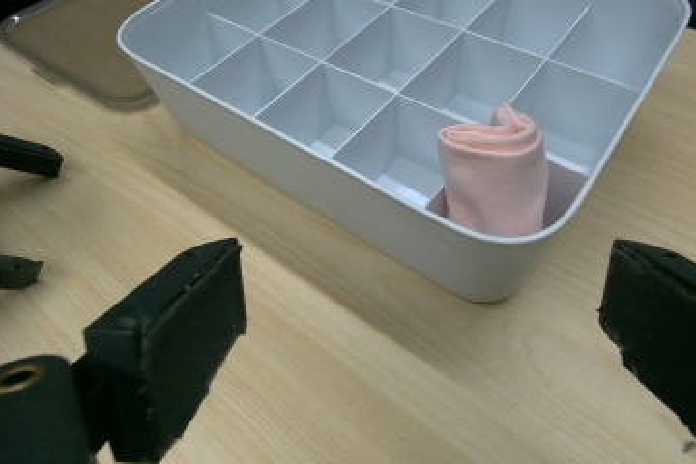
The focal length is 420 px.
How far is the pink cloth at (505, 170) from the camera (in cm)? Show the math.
Actual size ≈ 4.8 cm
Edge pixels: (444, 178), (546, 165)
Size in the image = sqrt((546 - 444)^2 + (178 - 165)^2) = 103 px
Distance from the camera = focal length * actual size / size in the image = 420 * 4.8 / 103 = 19.6 cm
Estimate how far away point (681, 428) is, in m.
0.20
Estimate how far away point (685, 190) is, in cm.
27.6
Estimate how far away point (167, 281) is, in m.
0.07
